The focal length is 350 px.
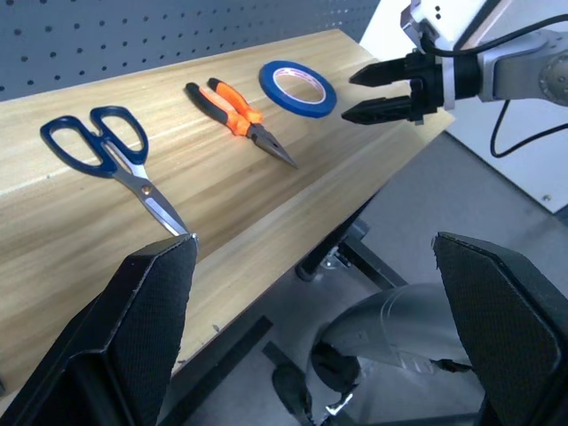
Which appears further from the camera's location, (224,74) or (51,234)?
(224,74)

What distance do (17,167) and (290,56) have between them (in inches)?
16.14

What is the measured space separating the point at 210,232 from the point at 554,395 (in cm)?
27.5

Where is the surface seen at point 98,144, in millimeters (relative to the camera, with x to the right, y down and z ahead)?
(-166, -64, 315)

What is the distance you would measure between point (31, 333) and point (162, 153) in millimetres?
189

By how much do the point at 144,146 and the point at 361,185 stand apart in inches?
9.69

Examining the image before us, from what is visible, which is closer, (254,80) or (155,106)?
(155,106)

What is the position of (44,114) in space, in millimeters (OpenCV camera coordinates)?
(-224, -94, 325)

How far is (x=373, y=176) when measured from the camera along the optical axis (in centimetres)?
43.9

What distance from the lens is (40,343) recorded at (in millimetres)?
221

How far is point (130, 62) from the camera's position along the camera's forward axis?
390 millimetres

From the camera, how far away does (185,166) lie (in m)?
0.346

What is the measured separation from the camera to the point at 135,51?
38.5cm

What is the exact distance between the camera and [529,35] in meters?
0.317

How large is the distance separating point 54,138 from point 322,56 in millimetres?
436

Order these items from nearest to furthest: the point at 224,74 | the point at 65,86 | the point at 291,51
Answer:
the point at 65,86 → the point at 224,74 → the point at 291,51

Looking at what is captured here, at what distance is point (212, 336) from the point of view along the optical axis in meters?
0.258

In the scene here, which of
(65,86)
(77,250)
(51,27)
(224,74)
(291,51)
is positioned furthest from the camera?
(291,51)

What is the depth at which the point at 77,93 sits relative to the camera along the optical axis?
1.165ft

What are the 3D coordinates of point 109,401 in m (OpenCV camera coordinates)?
(-0.031, 0.033, 0.061)

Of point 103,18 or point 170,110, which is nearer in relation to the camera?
point 103,18

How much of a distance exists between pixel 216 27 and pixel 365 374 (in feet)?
1.836

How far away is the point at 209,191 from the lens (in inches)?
13.27
